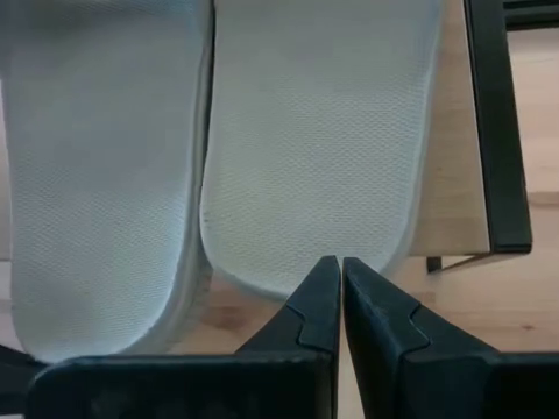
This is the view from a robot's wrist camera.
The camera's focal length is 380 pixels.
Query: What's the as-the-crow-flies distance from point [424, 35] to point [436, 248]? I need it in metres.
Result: 0.076 meters
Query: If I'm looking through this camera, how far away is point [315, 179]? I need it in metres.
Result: 0.130 meters
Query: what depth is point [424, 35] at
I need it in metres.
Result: 0.128 meters
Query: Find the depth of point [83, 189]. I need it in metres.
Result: 0.151 meters
